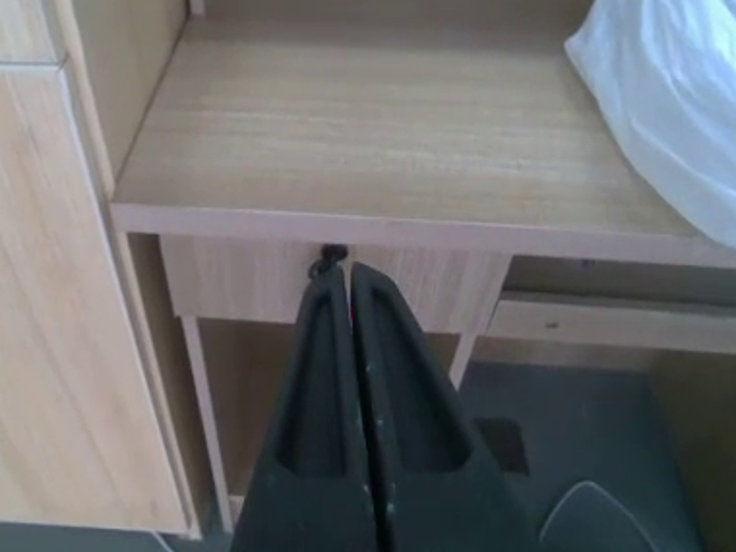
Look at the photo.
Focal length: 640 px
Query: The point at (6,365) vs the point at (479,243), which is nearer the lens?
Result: The point at (479,243).
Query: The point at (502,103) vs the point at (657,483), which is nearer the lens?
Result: The point at (502,103).
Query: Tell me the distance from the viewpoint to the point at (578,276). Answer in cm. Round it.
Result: 56 centimeters.
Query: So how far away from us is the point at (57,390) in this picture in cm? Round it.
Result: 57 centimeters.
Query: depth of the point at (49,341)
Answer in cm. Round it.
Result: 53 centimeters.
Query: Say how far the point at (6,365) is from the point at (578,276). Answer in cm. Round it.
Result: 52 centimeters.
